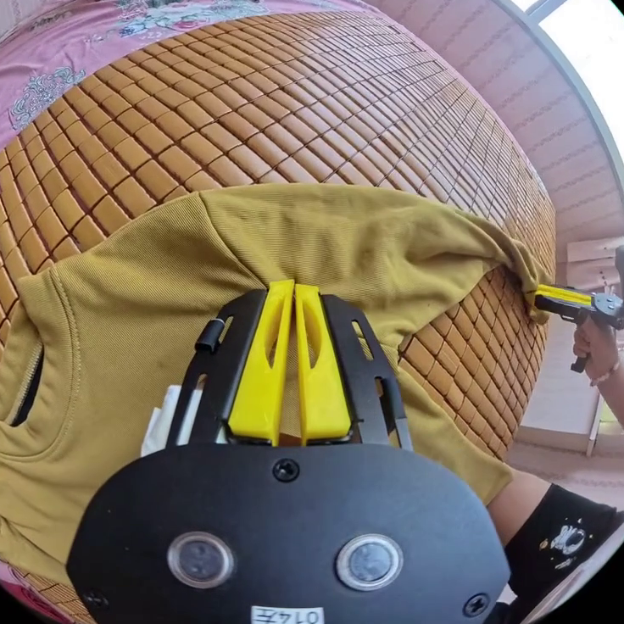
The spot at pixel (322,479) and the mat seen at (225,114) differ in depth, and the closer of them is the spot at pixel (322,479).
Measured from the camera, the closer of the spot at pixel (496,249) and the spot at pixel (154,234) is the spot at pixel (154,234).
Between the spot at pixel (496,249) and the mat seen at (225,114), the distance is 392 mm.
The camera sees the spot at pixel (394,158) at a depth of 256 mm.
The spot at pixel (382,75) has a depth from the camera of 277 mm.
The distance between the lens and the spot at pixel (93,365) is 125 mm.
